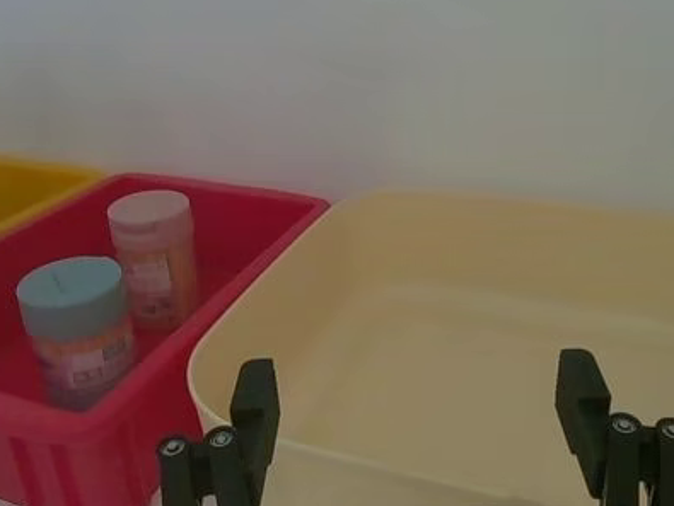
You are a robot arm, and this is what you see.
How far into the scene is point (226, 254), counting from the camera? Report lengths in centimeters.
50.1
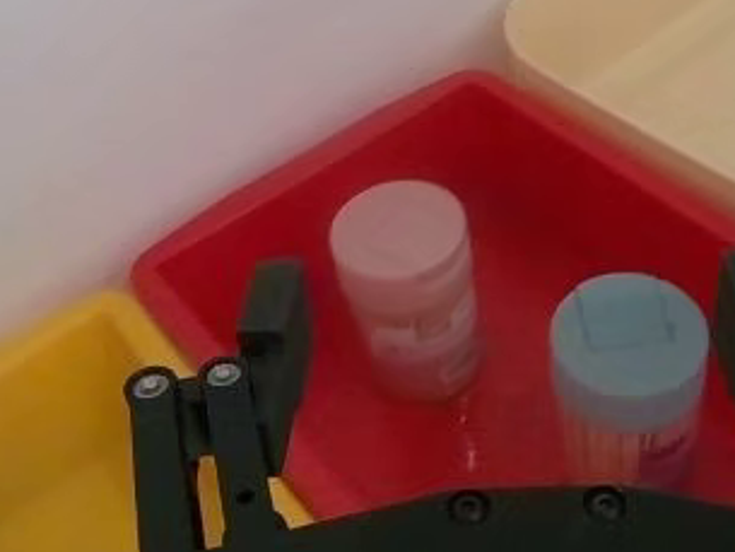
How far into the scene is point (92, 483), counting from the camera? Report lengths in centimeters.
37.9
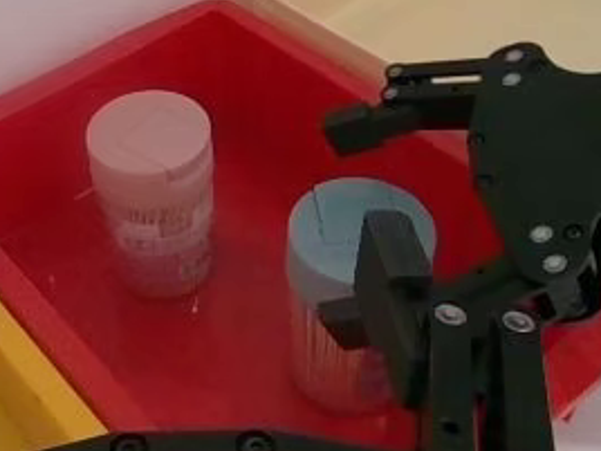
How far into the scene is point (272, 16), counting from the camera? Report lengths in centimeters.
42.3
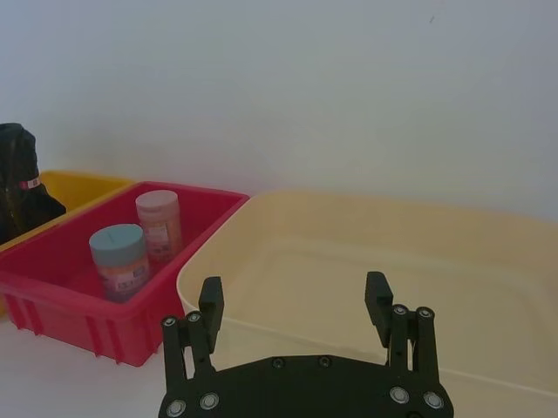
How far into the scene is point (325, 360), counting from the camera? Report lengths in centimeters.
11.5
